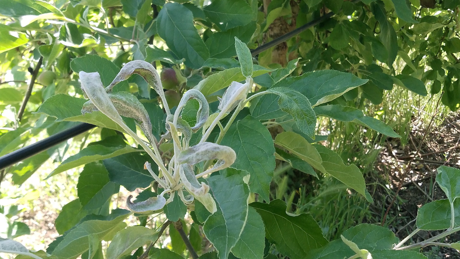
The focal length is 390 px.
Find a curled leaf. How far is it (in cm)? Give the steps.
Location: (126, 110)
Endpoints: (89, 101), (151, 124)
Size in the image = sqrt((151 - 89)^2 + (124 - 101)^2) = 66 px
Actual size ≈ 5.2 cm
Distance = focal length * actual size / size in the image = 390 * 5.2 / 66 = 30.7 cm
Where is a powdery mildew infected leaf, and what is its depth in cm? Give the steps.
Location: (143, 73)
Endpoints: (121, 69), (162, 87)
Size in the image = sqrt((162 - 121)^2 + (87 - 69)^2) = 45 px
Actual size ≈ 3.5 cm
Distance = focal length * actual size / size in the image = 390 * 3.5 / 45 = 30.3 cm
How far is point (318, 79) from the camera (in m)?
0.381
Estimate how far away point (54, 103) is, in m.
0.378
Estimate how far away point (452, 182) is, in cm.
41.7
